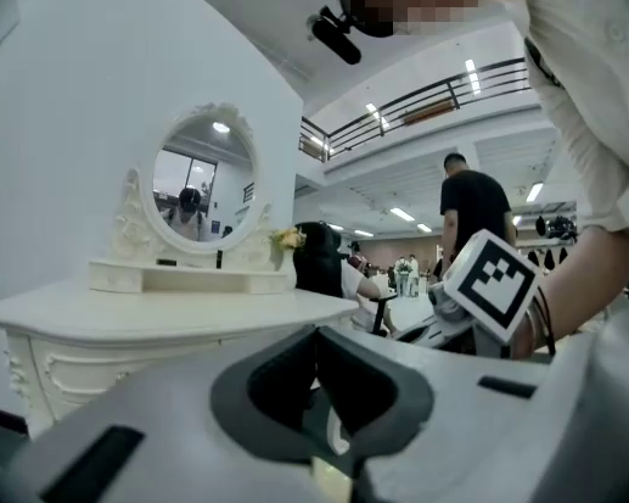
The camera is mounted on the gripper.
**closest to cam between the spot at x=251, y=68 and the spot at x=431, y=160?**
spot at x=251, y=68

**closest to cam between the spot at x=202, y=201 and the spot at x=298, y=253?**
spot at x=202, y=201

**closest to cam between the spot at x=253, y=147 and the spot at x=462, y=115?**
spot at x=253, y=147

